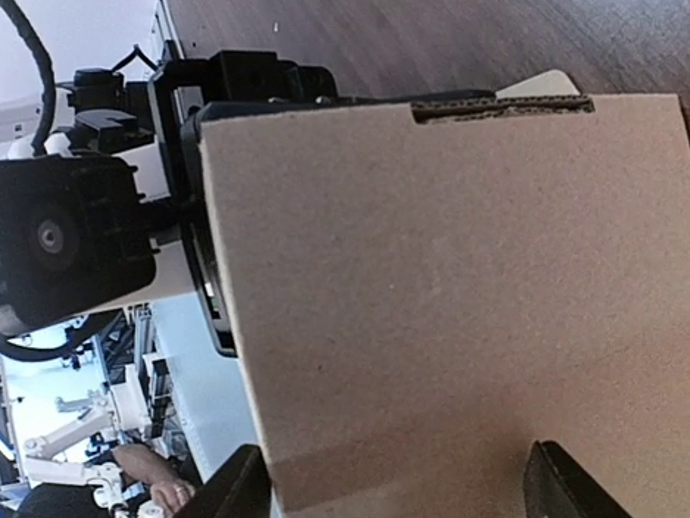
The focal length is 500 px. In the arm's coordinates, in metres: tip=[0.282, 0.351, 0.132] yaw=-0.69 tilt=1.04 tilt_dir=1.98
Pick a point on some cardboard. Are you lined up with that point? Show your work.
Cardboard: at (453, 292)
Spot straight below the gripper: (399, 471)
Offset right in the picture ≈ 0.004 m
Offset up in the picture ≈ 0.037 m
Picture right, in the arm's axes = (cos(yaw), sin(yaw)) = (cos(-0.69), sin(-0.69)) = (0.771, -0.637)
Picture up, in the arm's axes = (-sin(yaw), cos(yaw)) = (0.637, 0.771)
Move = offset right * picture right + offset up * picture up = 0.004 * (0.771, -0.637) + 0.037 * (0.637, 0.771) = (0.027, 0.026) m
Goal = tip + move = (0.282, 0.351) + (0.027, 0.026) = (0.309, 0.377) m
Length of the move = sqrt(0.027^2 + 0.026^2) = 0.037 m
Lined up (within 0.02 m)? 0.037 >= 0.02, so no
